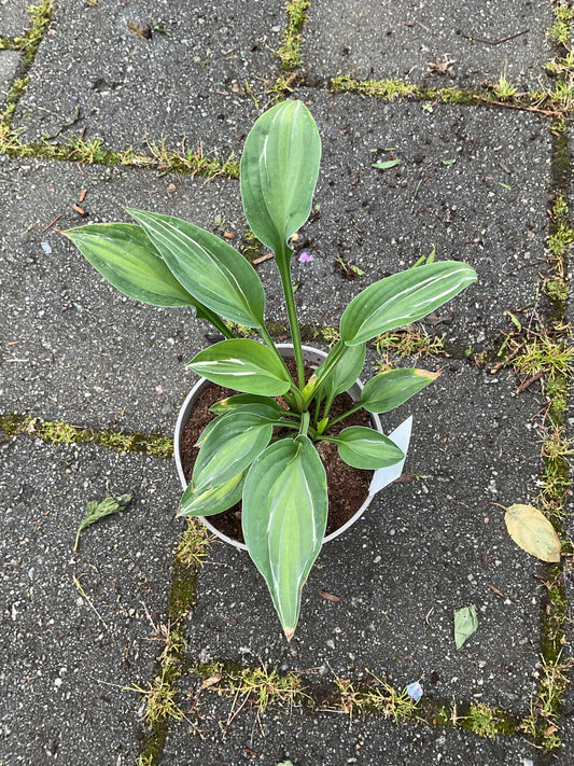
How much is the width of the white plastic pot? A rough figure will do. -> It measures about 6 inches.
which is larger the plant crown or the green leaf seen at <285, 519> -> That would be the plant crown.
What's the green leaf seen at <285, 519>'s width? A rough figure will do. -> Around 2 inches, I'd say.
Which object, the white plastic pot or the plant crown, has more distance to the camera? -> The more distant is the white plastic pot.
